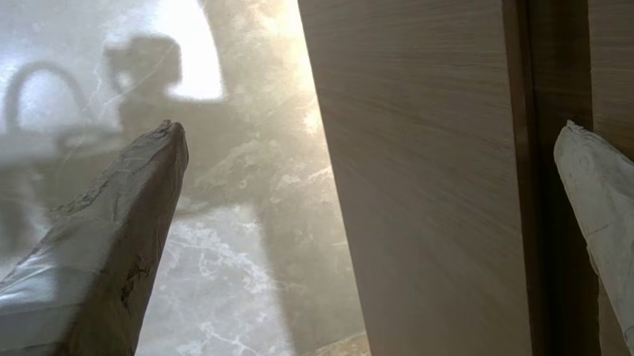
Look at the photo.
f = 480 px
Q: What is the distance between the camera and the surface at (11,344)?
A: Close to 6.7 cm.
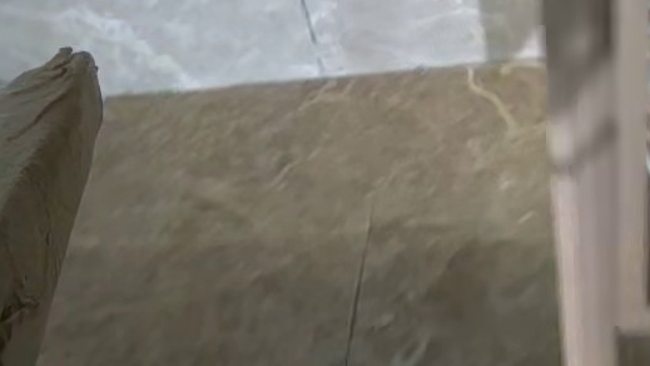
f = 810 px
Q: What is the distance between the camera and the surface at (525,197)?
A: Close to 64.7 cm.
